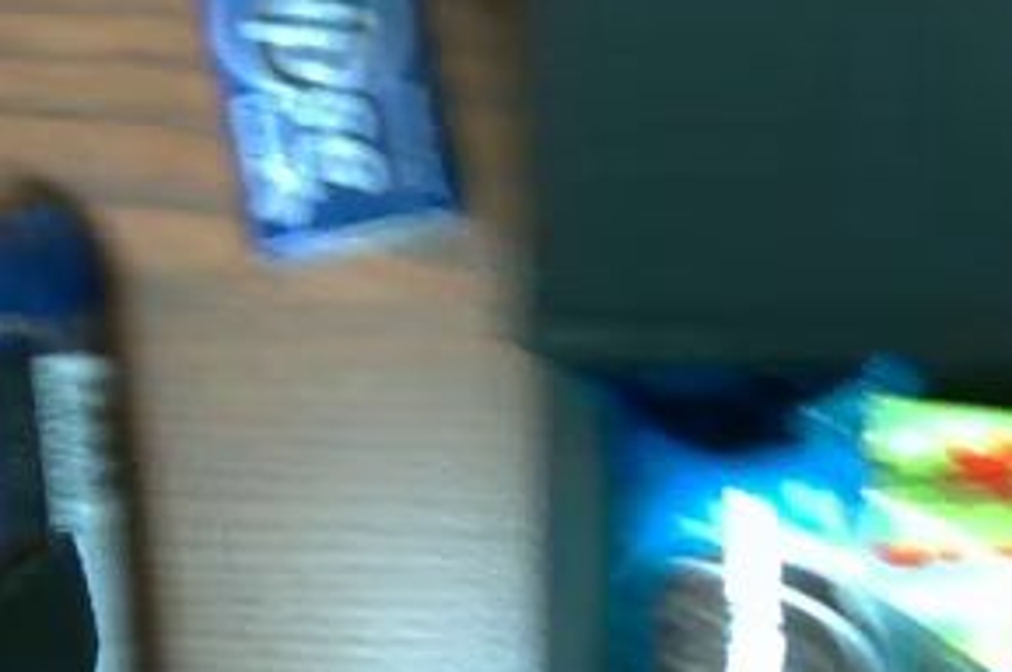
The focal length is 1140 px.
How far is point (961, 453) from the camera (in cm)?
19.4
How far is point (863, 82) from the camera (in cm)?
16.1
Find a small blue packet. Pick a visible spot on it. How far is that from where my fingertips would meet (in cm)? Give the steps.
Where the fingertips would meet: pixel (552, 600), depth ≈ 9.5 cm
Small blue packet: pixel (323, 57), depth ≈ 20.5 cm
Ahead = object depth - fingertip depth = 20.5 - 9.5 = 11.0 cm
Right of the fingertips ≈ -4.2 cm
Down from the fingertips ≈ -5.9 cm
Distance = sqrt(ahead^2 + right^2 + down^2) = sqrt(11.0^2 + (-4.2)^2 + (-5.9)^2) = 13.2 cm
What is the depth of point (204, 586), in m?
0.23
